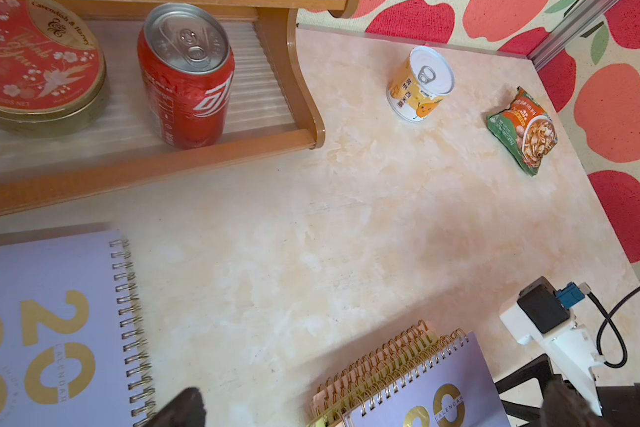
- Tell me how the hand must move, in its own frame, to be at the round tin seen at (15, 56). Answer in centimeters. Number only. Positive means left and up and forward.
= 26.2, 7.4, 20.7
